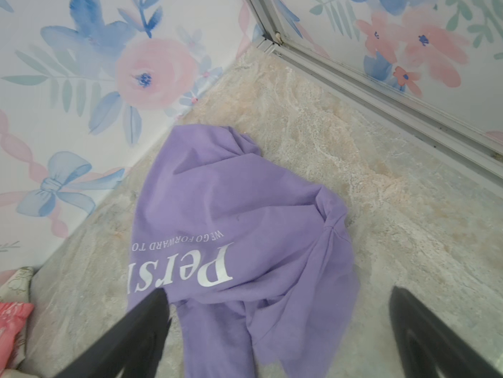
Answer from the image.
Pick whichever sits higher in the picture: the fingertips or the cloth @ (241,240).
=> the cloth @ (241,240)
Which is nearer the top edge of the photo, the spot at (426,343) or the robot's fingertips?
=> the robot's fingertips
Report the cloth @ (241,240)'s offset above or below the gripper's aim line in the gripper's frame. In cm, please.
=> down by 10.3 centimeters
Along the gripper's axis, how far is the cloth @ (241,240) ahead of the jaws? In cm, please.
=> 14.0 centimeters
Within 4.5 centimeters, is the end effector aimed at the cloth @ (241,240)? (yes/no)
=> no
